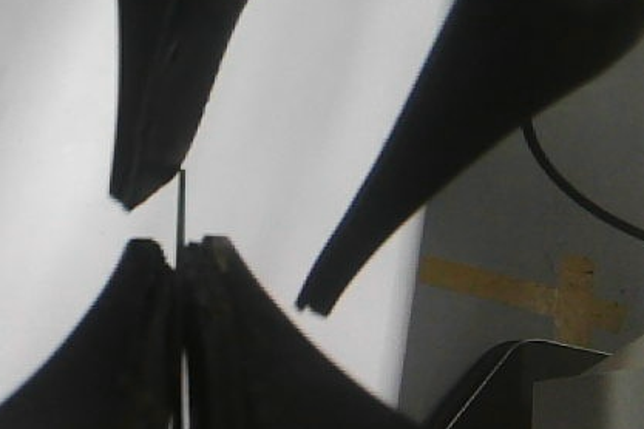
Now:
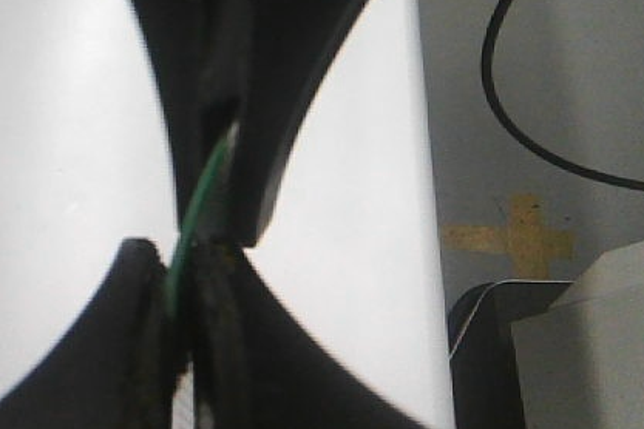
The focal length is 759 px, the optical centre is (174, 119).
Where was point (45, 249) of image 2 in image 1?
[36, 181]
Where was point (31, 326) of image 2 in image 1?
[7, 249]
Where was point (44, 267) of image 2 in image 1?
[31, 197]
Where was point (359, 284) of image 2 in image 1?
hidden
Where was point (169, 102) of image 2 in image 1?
moved
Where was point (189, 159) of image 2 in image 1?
moved
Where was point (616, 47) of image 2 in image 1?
out of view
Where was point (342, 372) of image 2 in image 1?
on the gripper
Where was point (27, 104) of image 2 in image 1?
[51, 45]
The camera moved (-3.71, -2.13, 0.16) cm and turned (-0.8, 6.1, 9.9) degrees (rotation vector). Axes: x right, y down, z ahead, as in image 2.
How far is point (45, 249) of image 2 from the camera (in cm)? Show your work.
Match in image 1: (36, 181)
Lens distortion: small
With the camera's turn undone = (36, 181) rotated by (0.8, -6.1, -9.9) degrees = (-37, 202)
Parallax in x = -37 − 45 = -82 px
Pixels from centre = -37 − 174 = -211 px
Depth = (focal length × move right − pixels from centre × move ahead) / parallax = (759 × (-3.71) − (-211) × 0.16) / (-82) = (-2815.89 − (-33.76)) / (-82) = -2782.13 / (-82) = 33.9 cm
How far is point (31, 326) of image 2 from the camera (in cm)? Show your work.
Match in image 1: (7, 249)
Lens distortion: small
With the camera's turn undone = (7, 249) rotated by (0.8, -6.1, -9.9) degrees = (-54, 276)
Parallax in x = -54 − 31 = -85 px
Pixels from centre = -54 − 174 = -228 px
Depth = (focal length × move right − pixels from centre × move ahead) / parallax = (759 × (-3.71) − (-228) × 0.16) / (-85) = (-2815.89 − (-36.48)) / (-85) = -2779.41 / (-85) = 32.7 cm
